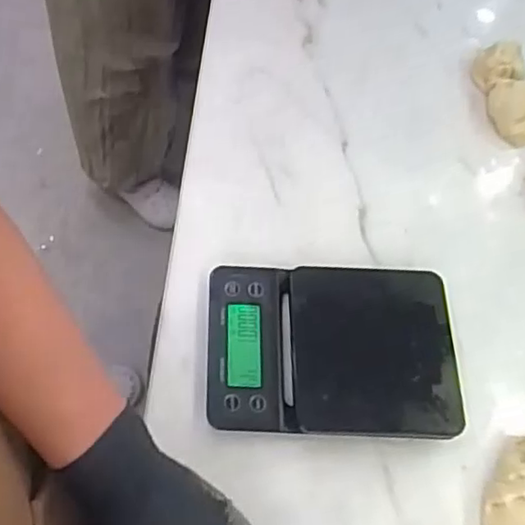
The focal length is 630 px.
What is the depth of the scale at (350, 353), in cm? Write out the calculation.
Edges: (207, 346), (457, 356)
Physical size ≈ 19.7 cm
Size in pixels = sqrt((457 - 207)^2 + (356 - 346)^2) = 250 px
Depth = focal length * physical size / size in pixels = 630 * 19.7 / 250 = 49.6 cm
